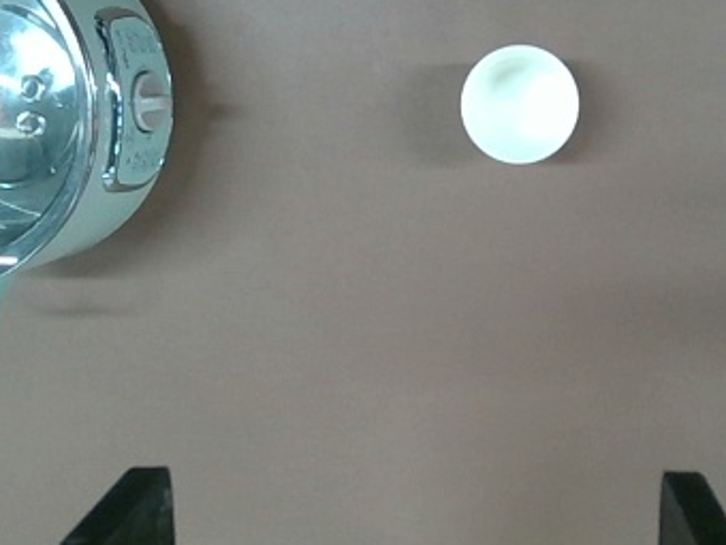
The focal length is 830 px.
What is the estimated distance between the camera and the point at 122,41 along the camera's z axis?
1.800ft

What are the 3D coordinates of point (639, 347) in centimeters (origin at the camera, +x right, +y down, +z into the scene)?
(21.7, 5.9, 63.5)

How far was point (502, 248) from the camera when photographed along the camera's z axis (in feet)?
2.08

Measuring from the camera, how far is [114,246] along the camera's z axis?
689 millimetres

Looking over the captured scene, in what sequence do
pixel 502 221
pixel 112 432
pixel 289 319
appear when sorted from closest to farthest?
pixel 502 221 < pixel 289 319 < pixel 112 432

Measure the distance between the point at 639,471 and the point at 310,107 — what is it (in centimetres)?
38.9

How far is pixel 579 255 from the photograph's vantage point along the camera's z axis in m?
0.63

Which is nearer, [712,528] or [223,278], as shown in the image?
[712,528]

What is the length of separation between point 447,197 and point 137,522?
1.667 feet

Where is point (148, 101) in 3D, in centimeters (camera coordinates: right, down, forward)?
(-14.1, -11.4, 56.4)

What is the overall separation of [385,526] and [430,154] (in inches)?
12.30

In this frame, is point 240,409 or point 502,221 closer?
point 502,221

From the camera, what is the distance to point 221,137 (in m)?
0.65

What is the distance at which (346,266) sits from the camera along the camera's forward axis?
660 mm

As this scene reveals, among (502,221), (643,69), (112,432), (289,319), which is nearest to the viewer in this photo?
(643,69)

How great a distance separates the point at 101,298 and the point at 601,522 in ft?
1.46

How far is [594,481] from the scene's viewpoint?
0.67 meters

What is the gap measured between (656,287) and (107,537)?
556 mm

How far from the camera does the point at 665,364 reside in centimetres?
63.5

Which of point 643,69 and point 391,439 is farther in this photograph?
point 391,439

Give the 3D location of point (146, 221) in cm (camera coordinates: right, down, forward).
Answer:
(-16.9, -4.2, 67.9)

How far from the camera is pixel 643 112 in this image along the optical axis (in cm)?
59.2

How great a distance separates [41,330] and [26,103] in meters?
0.21
